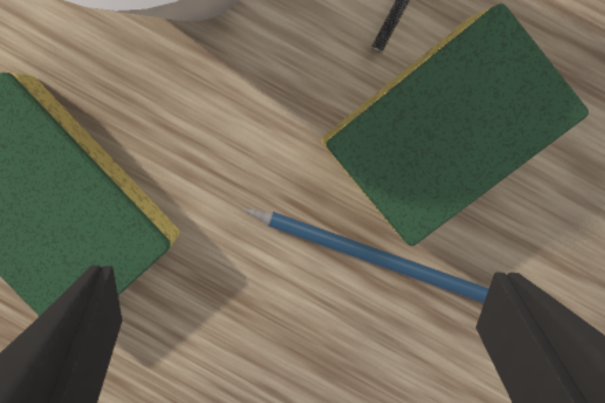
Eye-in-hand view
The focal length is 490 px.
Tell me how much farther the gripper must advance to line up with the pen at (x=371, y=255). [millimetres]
97 millimetres or so.
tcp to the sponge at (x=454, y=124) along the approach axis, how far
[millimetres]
About 99 millimetres, forward only.
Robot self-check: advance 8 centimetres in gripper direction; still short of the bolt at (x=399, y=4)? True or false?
True
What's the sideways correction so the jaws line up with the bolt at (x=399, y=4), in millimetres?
Best guess: 52 millimetres right.
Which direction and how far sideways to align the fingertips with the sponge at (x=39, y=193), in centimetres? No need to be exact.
10 centimetres left, more or less.
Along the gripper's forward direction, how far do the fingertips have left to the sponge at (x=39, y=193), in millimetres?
The sponge at (x=39, y=193): 97 millimetres.
